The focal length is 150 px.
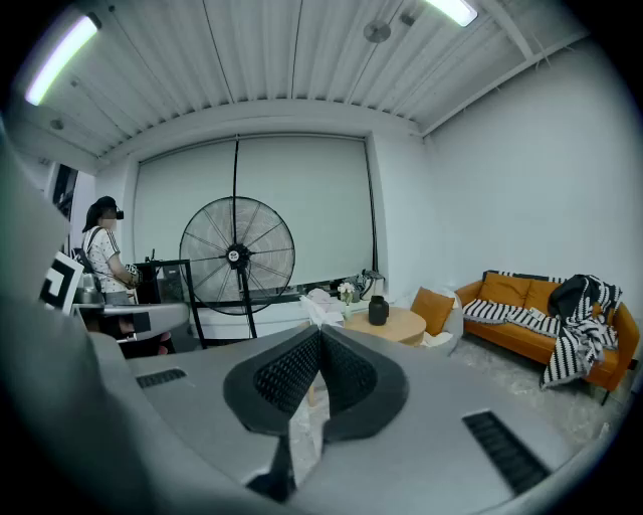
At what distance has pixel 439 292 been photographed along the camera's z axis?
128.3 cm

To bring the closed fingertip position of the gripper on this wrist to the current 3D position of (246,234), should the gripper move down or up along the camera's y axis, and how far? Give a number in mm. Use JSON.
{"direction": "up", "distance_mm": 188}

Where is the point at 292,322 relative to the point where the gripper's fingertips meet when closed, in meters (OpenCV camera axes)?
(-0.316, 0.647, 1.421)

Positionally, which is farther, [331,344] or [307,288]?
[307,288]

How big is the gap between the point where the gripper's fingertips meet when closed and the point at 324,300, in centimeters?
163.6

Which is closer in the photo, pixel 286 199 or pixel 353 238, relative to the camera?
pixel 286 199

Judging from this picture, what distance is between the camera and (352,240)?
6.142 ft

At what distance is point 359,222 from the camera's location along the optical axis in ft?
6.166

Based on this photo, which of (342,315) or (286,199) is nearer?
(342,315)

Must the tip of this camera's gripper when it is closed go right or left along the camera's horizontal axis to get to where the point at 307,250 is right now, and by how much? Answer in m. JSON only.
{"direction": "left", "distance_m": 0.170}

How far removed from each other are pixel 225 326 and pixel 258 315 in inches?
16.03

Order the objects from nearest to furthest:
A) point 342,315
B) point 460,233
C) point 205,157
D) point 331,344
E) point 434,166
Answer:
point 331,344, point 342,315, point 205,157, point 460,233, point 434,166

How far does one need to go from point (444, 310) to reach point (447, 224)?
1.333 m

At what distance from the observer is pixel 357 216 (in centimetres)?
186.7

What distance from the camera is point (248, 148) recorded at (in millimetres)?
1483

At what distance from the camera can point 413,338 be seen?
2.701ft

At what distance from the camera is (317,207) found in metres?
1.737

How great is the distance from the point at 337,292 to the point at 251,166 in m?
1.843

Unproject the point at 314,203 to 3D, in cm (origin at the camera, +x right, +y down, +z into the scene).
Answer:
(-9.7, -62.3, 172.6)

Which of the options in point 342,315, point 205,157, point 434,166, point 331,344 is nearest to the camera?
point 331,344

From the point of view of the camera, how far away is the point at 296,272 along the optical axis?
1727 mm

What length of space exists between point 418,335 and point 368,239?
131.9 cm

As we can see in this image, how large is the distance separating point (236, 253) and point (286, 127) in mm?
1666

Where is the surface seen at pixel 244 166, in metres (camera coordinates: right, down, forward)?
(-0.911, -1.046, 1.495)

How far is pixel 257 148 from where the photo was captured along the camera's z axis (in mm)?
1509

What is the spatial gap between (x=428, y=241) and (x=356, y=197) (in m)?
1.140

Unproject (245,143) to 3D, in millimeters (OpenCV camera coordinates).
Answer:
(-937, -1370, 1467)
